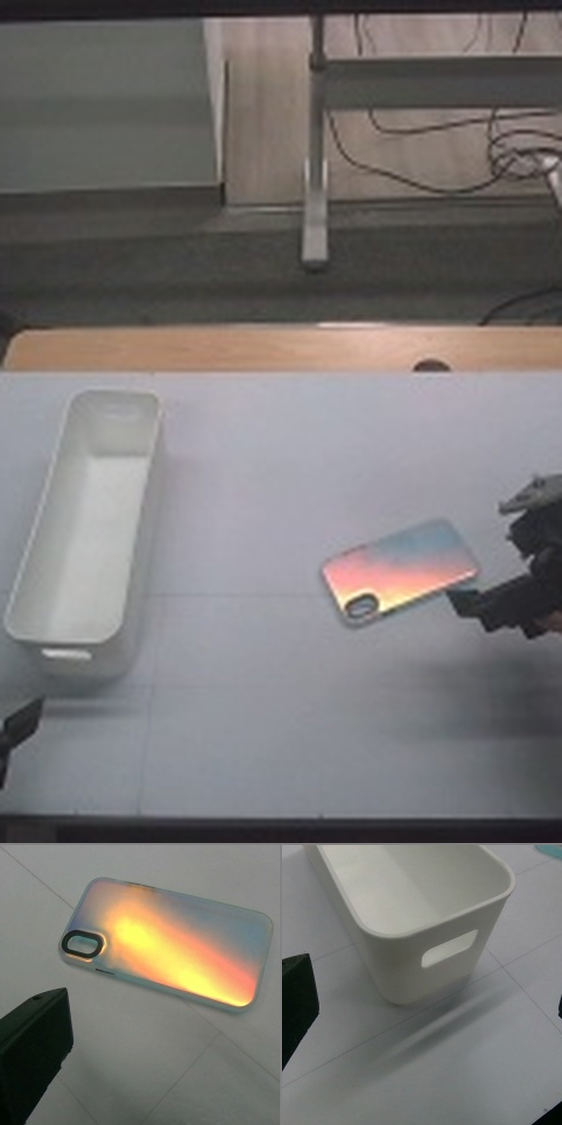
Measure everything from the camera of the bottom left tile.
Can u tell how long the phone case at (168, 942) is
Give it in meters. 0.145 meters
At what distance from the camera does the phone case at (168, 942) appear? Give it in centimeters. 18.2 centimeters
